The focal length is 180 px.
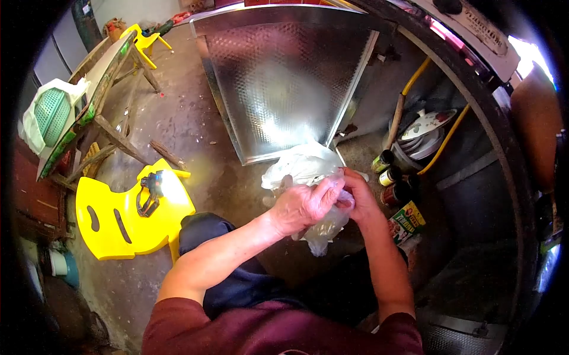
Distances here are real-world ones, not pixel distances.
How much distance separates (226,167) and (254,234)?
0.612 metres

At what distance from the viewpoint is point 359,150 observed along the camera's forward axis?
770 millimetres

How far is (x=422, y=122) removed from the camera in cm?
48.8

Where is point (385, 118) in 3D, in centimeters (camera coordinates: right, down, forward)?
(42.4, -25.9, 70.9)

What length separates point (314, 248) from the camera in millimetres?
389

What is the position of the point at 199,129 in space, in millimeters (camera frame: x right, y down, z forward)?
(-509, -257, 896)

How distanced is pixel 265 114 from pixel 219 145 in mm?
348

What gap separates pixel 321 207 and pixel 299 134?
1.546ft

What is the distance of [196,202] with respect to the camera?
77.2 centimetres

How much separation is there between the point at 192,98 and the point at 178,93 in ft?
0.486

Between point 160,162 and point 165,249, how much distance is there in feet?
1.353

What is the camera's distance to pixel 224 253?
0.265m

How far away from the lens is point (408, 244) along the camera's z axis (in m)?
0.559

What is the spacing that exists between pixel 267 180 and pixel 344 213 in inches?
7.84

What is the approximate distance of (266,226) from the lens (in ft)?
0.972

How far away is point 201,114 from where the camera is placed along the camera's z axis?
93.2cm

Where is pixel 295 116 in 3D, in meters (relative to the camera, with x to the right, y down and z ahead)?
(0.016, -0.230, 0.683)

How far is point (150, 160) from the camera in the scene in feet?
2.598
